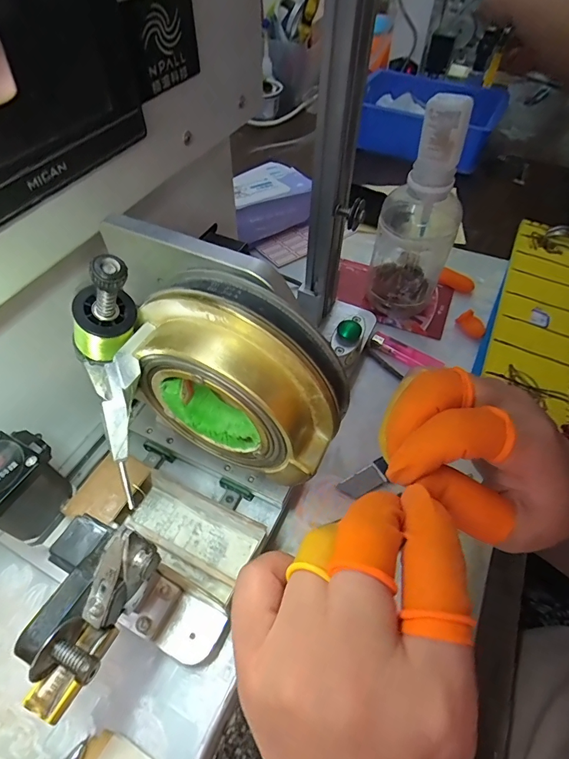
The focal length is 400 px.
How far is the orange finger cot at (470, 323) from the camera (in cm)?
43.9
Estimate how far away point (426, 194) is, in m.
0.35
